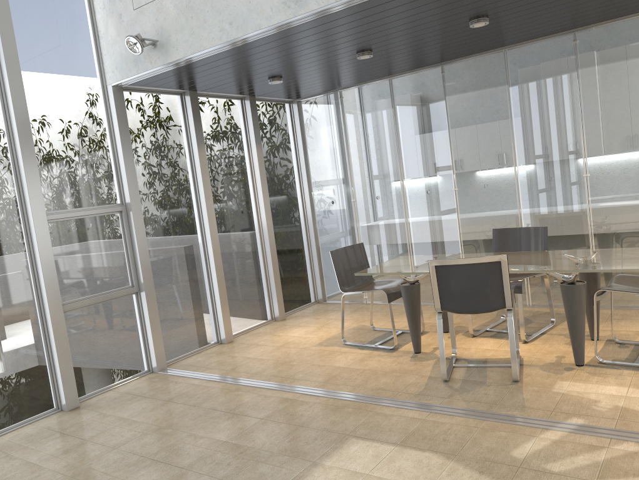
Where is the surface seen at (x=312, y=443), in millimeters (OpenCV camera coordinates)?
(-42, 1243, 3398)

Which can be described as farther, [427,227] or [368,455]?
[427,227]

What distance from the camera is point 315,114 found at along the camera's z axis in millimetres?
7107

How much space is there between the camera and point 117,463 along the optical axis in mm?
3470

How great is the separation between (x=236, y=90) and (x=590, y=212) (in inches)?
151

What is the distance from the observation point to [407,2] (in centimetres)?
374

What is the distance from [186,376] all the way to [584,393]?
3256 millimetres

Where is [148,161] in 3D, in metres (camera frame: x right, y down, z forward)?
(-1.67, -0.77, 5.43)

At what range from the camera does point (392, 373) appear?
14.5 feet

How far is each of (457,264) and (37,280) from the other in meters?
3.29

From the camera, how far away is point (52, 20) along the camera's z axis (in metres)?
4.70

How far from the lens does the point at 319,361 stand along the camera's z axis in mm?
4985

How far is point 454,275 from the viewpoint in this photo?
3943 mm

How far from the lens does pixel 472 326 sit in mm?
5062

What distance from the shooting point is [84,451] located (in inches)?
146

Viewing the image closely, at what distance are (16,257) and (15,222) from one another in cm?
28

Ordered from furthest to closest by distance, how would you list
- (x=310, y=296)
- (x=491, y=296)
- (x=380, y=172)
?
(x=310, y=296)
(x=380, y=172)
(x=491, y=296)

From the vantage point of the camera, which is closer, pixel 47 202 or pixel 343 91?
pixel 47 202

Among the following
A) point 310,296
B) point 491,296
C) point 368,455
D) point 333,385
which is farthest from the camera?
point 310,296

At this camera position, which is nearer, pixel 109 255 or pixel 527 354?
pixel 527 354

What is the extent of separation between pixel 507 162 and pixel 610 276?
4.92ft

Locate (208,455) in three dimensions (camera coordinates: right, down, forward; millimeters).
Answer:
(-680, 1324, 3410)

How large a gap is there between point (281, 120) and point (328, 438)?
4627 millimetres
